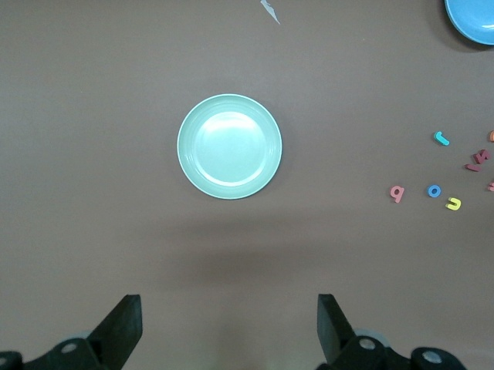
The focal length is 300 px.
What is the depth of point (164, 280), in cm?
62.9
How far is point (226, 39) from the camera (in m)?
0.563
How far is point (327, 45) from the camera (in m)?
0.565
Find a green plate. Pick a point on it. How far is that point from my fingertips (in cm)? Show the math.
Where the fingertips would meet: at (230, 301), depth ≈ 16.4 cm
Green plate: at (228, 142), depth ≈ 58.5 cm
Forward = object depth - fingertip depth = 58.5 - 16.4 = 42.1 cm
Right of the fingertips ≈ -3.0 cm
Down from the fingertips ≈ -15.1 cm
Distance = √(forward² + right² + down²) = √(42.1² + (-3.0)² + (-15.1)²) = 44.8 cm
